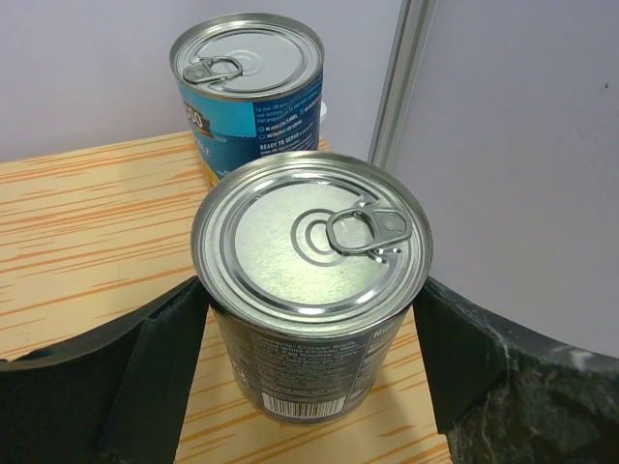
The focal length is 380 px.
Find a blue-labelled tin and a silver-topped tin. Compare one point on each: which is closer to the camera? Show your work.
Blue-labelled tin: pixel (248, 68), depth ≈ 21.4 cm
Silver-topped tin: pixel (312, 244), depth ≈ 12.8 cm
Comparison: 12.8 < 21.4
Closer: silver-topped tin
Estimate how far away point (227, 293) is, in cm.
11.6
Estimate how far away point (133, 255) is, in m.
0.255
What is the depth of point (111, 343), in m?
0.083
